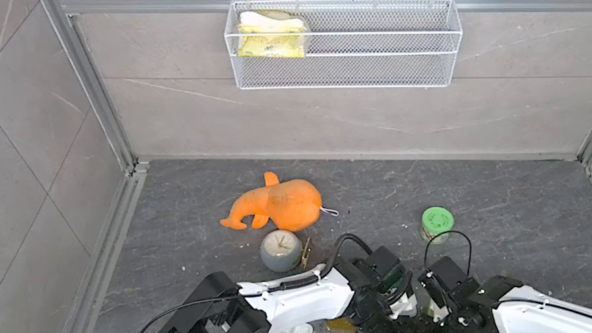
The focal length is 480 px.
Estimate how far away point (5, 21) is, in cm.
81.8
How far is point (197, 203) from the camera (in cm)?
114.7
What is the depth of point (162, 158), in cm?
124.4
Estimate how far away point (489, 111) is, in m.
1.157
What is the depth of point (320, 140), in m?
1.220
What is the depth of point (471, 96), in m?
1.120
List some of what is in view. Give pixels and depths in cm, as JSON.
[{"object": "orange whale toy", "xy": [296, 204], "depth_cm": 103.0}]
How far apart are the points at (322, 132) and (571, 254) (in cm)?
63.5
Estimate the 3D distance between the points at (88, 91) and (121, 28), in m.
0.170
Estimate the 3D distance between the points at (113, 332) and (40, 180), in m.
0.322
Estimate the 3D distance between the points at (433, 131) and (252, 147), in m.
0.468
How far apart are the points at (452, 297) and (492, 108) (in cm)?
60.5
